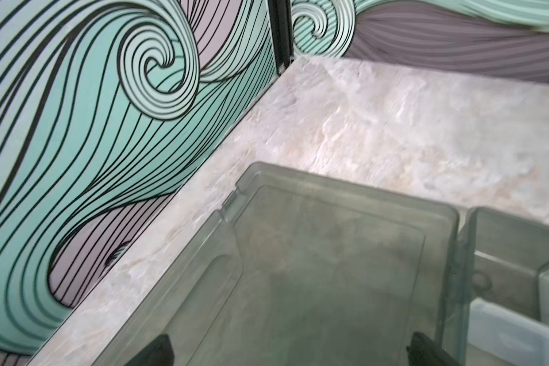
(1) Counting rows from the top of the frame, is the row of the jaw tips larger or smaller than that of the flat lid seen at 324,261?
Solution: The row number is larger for the jaw tips.
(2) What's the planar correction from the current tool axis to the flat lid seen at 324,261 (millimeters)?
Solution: The gripper should go 31 mm to the right and 53 mm down.
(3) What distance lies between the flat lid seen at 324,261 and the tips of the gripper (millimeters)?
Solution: The gap is 124 mm.
